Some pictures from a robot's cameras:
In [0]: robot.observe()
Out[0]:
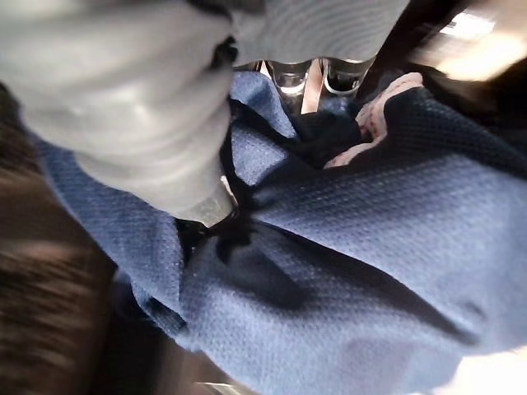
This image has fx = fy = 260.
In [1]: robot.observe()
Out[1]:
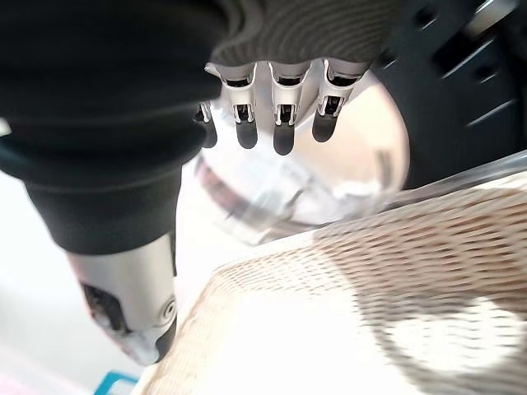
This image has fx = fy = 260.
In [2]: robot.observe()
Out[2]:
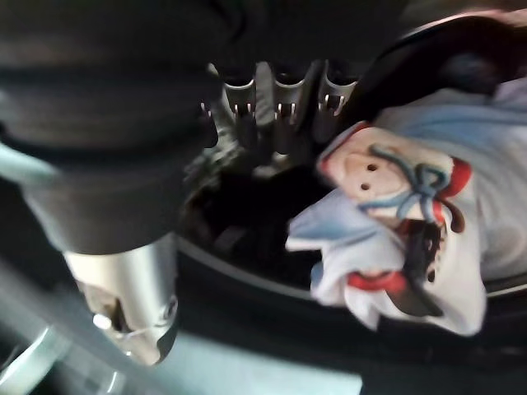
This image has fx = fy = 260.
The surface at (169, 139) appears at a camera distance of 6 cm.
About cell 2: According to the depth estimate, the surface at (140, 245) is 7 cm from the camera.
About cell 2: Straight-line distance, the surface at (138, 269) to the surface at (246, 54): 6 cm.
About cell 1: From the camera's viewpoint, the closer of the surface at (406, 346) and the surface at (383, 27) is the surface at (383, 27).
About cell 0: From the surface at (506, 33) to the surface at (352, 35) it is 19 cm.
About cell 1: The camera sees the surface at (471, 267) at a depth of 21 cm.
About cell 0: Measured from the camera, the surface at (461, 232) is 7 cm away.
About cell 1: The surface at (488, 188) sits 19 cm from the camera.
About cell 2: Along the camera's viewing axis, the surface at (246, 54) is 7 cm out.
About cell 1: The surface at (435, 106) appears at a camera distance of 24 cm.
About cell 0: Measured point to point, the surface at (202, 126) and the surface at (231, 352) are 6 cm apart.
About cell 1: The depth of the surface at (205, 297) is 42 cm.
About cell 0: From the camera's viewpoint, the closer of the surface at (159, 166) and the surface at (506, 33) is the surface at (159, 166).
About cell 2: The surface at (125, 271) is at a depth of 7 cm.
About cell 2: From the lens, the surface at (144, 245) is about 7 cm away.
